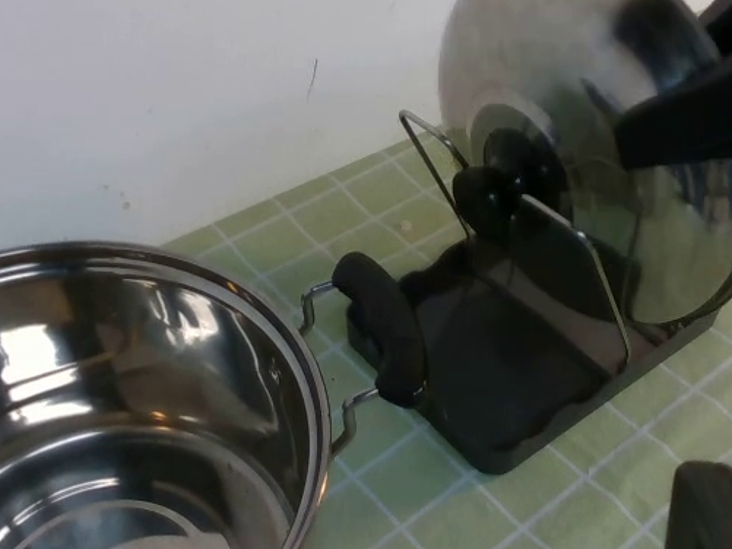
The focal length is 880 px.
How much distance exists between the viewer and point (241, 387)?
18.07 inches

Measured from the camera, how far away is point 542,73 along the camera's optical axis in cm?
42.7

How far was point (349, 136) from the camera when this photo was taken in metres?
0.68

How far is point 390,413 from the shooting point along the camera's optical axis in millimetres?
533

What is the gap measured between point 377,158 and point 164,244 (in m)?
0.19

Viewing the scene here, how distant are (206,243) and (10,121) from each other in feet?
0.56

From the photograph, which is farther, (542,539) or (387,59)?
(387,59)

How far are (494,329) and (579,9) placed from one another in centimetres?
22.7

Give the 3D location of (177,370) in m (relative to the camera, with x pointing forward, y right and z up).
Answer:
(0.478, -0.101, -0.052)

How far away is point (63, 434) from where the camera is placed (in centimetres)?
49.2

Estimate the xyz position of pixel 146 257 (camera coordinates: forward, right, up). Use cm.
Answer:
(44.3, -10.8, 0.8)

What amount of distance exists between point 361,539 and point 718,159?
0.26 metres

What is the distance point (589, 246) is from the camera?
1.493ft

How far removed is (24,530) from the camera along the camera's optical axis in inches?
18.67

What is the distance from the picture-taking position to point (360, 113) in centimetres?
67.1

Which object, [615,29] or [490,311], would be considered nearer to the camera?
[615,29]

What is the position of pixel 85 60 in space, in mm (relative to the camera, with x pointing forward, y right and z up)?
(523, -161, 123)

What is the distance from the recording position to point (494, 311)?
0.58m

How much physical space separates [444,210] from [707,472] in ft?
1.89

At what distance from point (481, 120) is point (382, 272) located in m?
0.13

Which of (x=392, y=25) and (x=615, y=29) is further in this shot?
(x=392, y=25)
